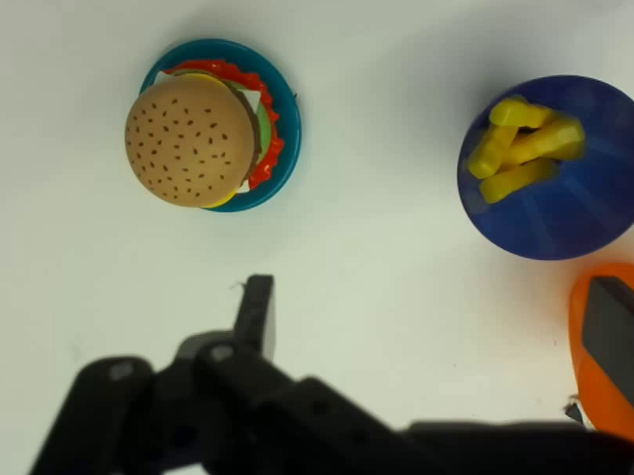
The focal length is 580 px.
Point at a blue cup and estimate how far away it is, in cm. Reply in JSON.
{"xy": [589, 204], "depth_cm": 27.0}
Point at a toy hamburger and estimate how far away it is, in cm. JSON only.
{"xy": [189, 143], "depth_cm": 27.4}
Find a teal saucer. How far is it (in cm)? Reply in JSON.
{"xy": [289, 125], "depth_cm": 31.9}
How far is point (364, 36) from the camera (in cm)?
30.9
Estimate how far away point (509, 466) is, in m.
0.09
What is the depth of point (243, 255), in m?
0.36
